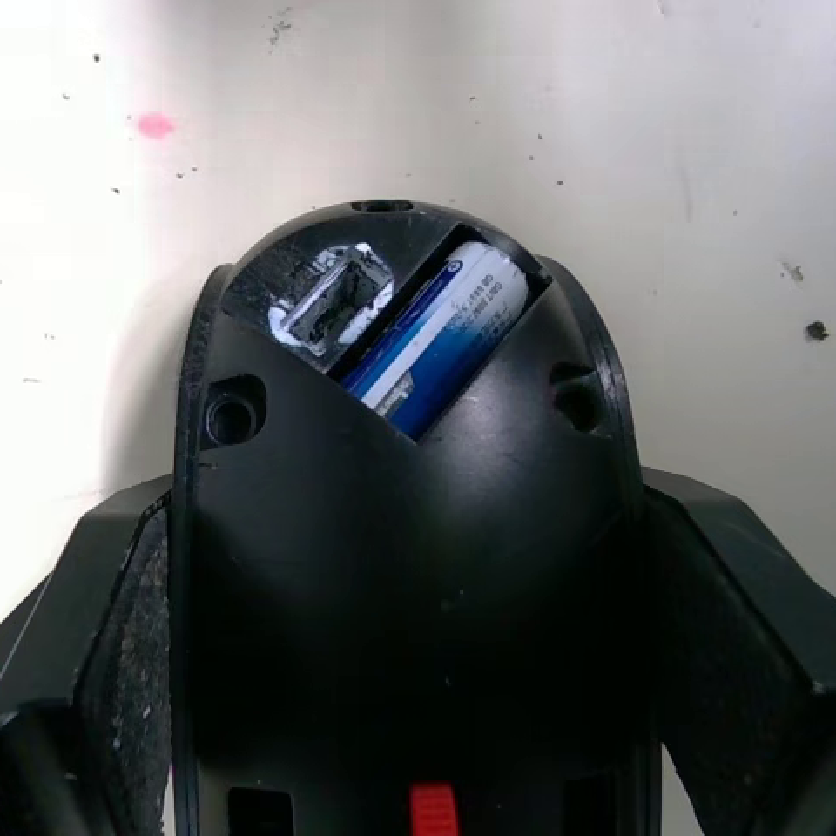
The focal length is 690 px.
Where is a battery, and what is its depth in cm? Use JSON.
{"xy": [446, 331], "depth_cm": 8.4}
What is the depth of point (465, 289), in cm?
8.7
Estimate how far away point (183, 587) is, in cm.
7.8
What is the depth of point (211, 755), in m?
0.075
